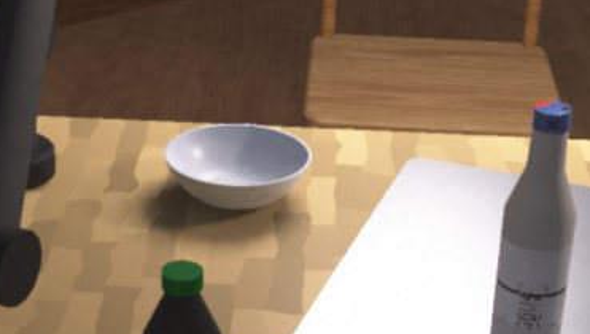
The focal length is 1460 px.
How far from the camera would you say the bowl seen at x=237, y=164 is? Approximately 159 centimetres.
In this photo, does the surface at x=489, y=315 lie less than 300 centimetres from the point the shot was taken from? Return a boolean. True
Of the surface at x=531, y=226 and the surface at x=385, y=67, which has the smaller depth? The surface at x=531, y=226.
